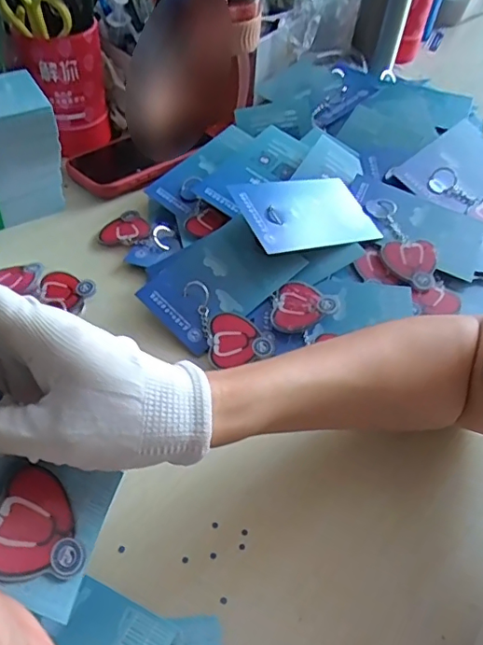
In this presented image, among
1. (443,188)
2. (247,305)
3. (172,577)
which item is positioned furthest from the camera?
(443,188)

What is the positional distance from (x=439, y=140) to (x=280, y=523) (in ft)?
1.571

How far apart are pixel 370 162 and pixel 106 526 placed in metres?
0.450

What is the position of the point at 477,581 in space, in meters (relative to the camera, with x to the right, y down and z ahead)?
(0.149, 0.165, 0.327)

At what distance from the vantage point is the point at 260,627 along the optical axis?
0.288m

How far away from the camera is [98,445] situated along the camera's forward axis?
205mm

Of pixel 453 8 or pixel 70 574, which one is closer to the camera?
pixel 70 574

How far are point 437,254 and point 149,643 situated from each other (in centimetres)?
41.2

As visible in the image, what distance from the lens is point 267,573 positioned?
1.026 feet

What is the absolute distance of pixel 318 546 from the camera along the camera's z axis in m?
0.329

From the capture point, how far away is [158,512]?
1.097 ft

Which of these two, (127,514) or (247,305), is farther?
(247,305)

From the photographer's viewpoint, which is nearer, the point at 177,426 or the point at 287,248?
the point at 177,426

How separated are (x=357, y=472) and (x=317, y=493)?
3.4 centimetres

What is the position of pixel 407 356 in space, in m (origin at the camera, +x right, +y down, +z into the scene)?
(0.101, 0.022, 0.330)

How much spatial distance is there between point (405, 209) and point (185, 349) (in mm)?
270

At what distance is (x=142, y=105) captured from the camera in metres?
0.677

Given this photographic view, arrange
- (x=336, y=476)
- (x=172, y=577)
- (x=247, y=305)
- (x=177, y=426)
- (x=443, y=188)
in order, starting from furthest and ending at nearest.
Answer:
(x=443, y=188)
(x=247, y=305)
(x=336, y=476)
(x=172, y=577)
(x=177, y=426)

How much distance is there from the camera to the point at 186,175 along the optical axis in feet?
1.852

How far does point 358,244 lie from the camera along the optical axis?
49.9 cm

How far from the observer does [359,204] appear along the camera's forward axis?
0.534m

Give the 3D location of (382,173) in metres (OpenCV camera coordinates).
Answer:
(0.144, -0.151, 0.581)

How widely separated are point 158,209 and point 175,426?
1.186ft
